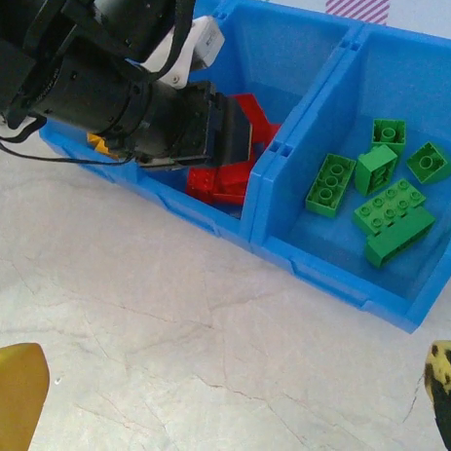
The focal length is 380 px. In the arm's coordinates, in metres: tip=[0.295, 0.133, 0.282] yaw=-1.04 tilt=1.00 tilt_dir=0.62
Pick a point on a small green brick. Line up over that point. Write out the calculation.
Small green brick: pixel (375, 168)
Going straight down, the gripper lands at: (282, 419)
Offset right in the picture ≈ 0.107 m
Offset up in the picture ≈ 0.208 m
Picture right, in the arm's axes = (cos(yaw), sin(yaw)) = (cos(-1.04), sin(-1.04)) = (0.506, -0.862)
Picture up, in the arm's axes = (-sin(yaw), cos(yaw)) = (0.862, 0.506)
Move = offset right × picture right + offset up × picture up = 0.107 × (0.506, -0.862) + 0.208 × (0.862, 0.506) = (0.233, 0.013) m
Goal = tip + move = (0.295, 0.133) + (0.233, 0.013) = (0.528, 0.146) m
Distance to move = √(0.233² + 0.013²) = 0.233 m
Already lined up (within 0.02 m)? 0.233 ≥ 0.02, so no
